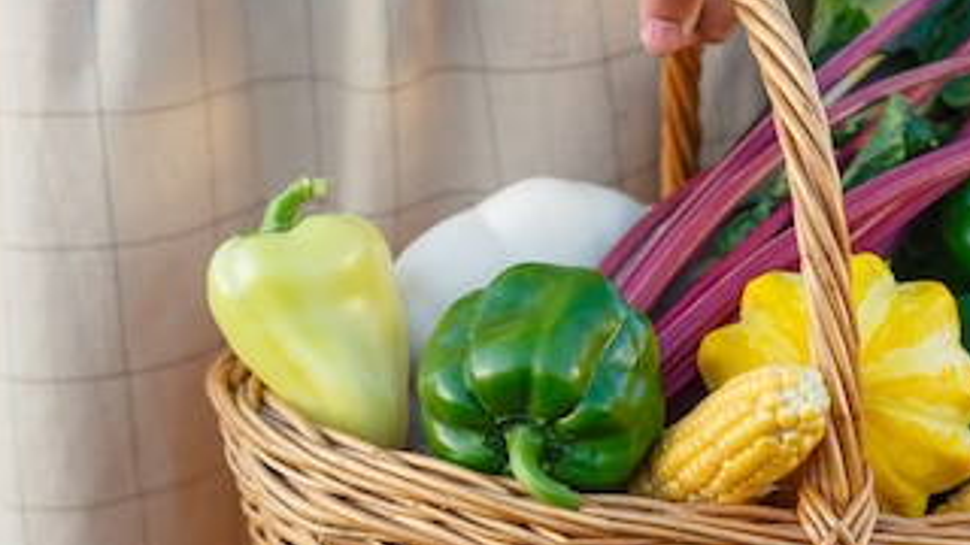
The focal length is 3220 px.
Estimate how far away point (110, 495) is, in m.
1.273
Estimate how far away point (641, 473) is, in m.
1.122
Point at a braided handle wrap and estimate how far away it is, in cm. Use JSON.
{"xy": [822, 280], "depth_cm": 106.2}
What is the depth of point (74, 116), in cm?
123.8
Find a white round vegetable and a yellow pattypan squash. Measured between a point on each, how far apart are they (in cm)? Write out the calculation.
White round vegetable: at (507, 243), depth ≈ 121.0 cm
Yellow pattypan squash: at (889, 373), depth ≈ 113.9 cm
Difference across the image ≈ 15.0 cm
Depth difference = 121.0 - 113.9 = 7.1 cm
Straight-line distance = sqrt(difference across the image^2 + depth difference^2) = sqrt(15.0^2 + 7.1^2) = 16.6 cm
